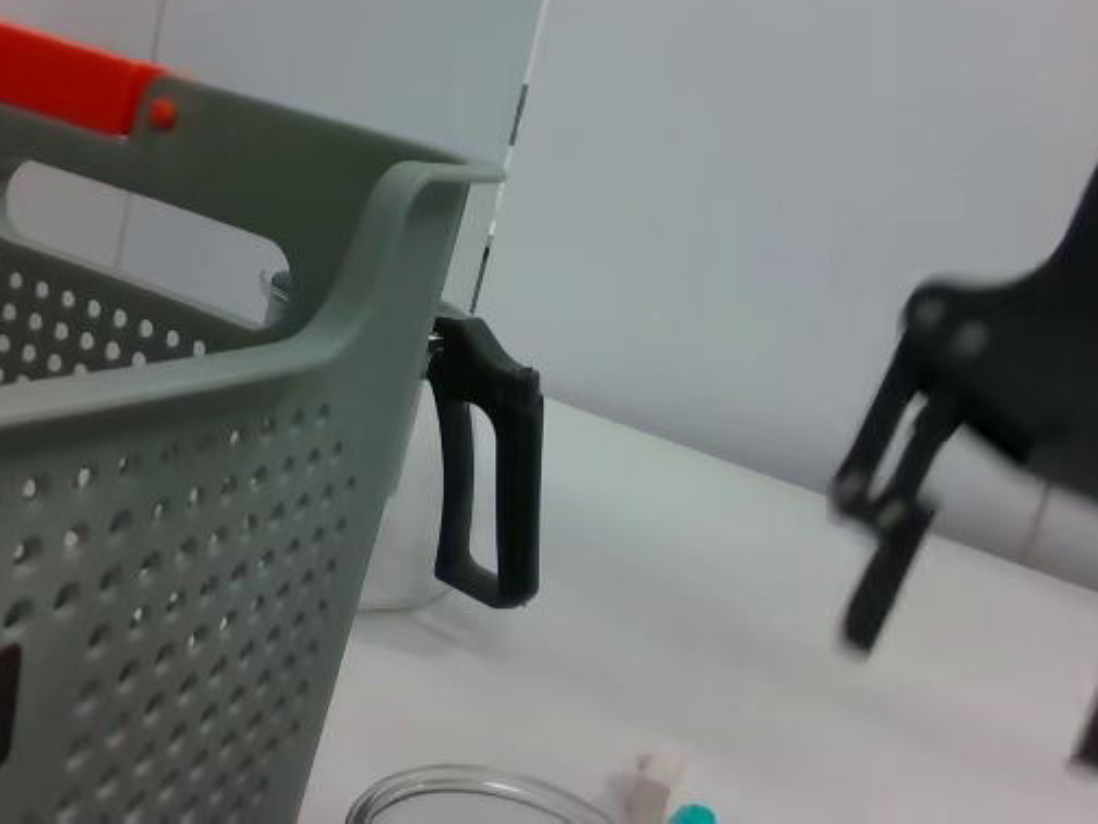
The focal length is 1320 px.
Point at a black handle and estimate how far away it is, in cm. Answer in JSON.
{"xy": [470, 368], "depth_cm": 48.8}
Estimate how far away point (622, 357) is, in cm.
88.0
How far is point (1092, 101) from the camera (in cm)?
74.9
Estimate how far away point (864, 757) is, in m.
0.489
